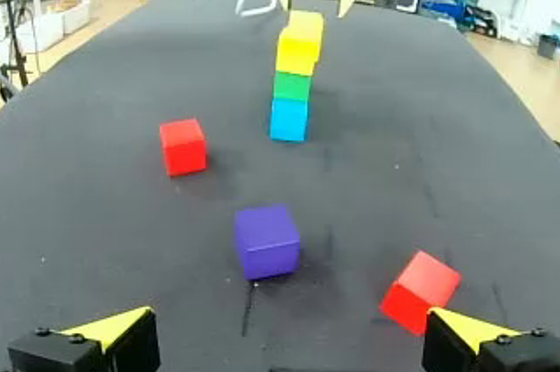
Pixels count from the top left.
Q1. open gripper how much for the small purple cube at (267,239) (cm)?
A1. 3.4 cm

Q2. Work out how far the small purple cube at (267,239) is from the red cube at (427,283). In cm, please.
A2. 8.8 cm

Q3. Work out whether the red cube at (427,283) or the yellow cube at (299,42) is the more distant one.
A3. The yellow cube

